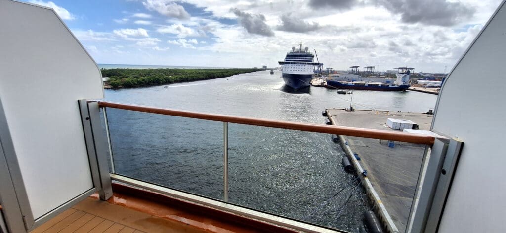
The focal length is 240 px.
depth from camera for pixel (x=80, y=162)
around 6.3 feet

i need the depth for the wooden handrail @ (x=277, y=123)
around 6.0 feet

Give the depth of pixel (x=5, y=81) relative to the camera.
around 5.8 feet

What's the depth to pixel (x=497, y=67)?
around 5.5 feet

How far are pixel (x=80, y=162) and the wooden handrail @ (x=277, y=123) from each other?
around 5.3 feet

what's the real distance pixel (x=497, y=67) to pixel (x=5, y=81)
around 11.7 feet

